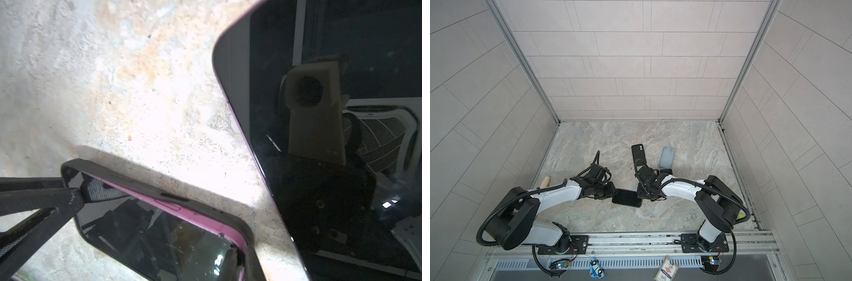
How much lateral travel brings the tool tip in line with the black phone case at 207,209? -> Left 16 mm.
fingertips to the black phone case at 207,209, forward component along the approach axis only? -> 22 mm.
